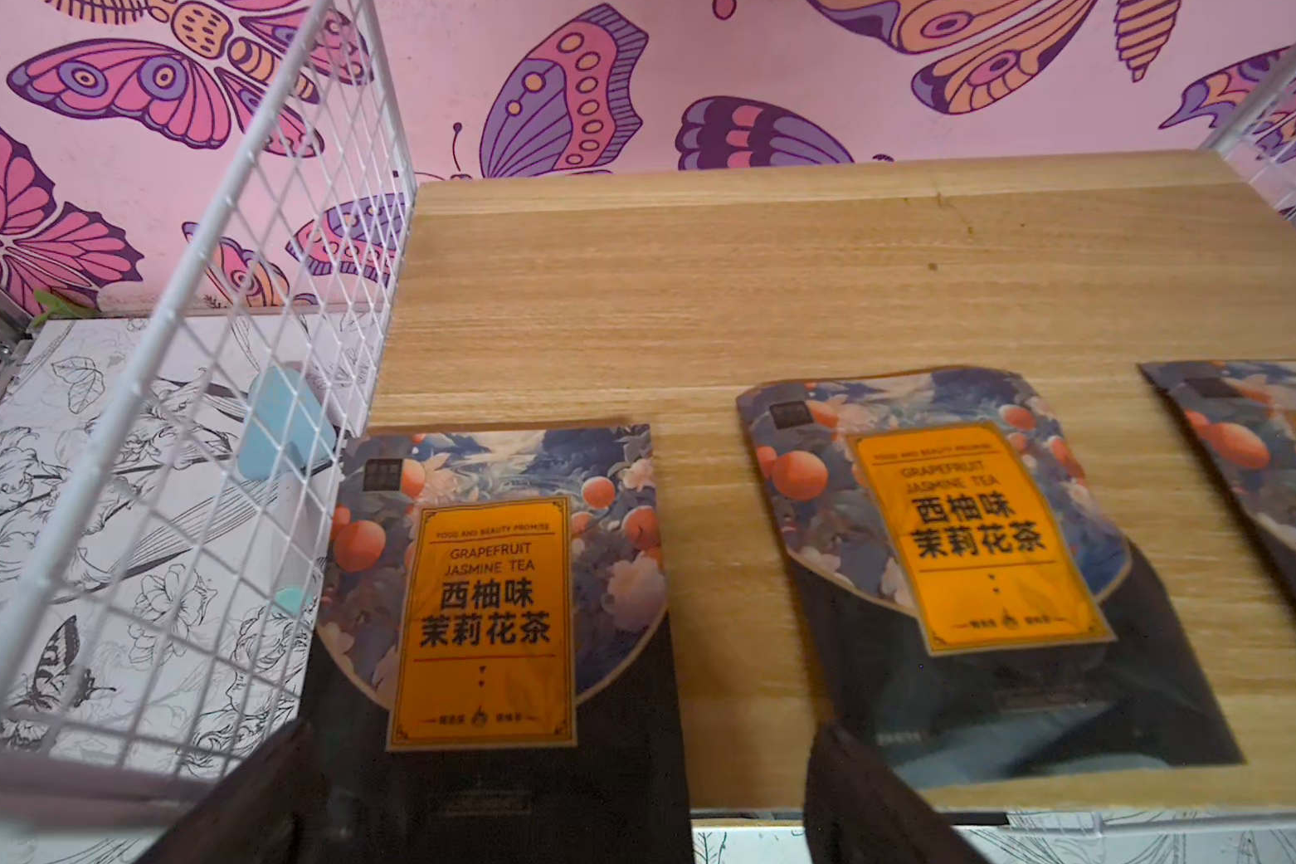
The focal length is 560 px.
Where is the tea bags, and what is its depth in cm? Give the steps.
Location: (984, 551)
Edges: (812, 634), (1122, 534)
Size in the image = sqrt((1122 - 812)**2 + (634 - 534)**2) = 326 px
Actual size ~ 7.6 cm
Distance = focal length * actual size / size in the image = 560 * 7.6 / 326 = 13.1 cm
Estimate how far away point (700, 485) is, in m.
0.146
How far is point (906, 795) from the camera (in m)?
0.074
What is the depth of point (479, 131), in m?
0.435
